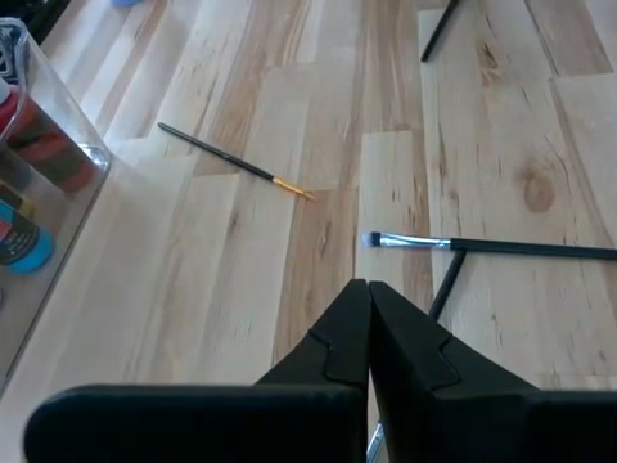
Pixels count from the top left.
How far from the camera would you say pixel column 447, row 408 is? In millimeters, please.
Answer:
52
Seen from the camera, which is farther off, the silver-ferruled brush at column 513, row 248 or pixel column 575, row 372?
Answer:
silver-ferruled brush at column 513, row 248
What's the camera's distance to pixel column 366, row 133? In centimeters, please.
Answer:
30
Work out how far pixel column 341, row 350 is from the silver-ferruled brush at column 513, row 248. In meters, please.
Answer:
0.19
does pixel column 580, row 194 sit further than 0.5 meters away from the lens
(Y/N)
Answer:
N
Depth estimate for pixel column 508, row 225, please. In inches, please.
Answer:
9
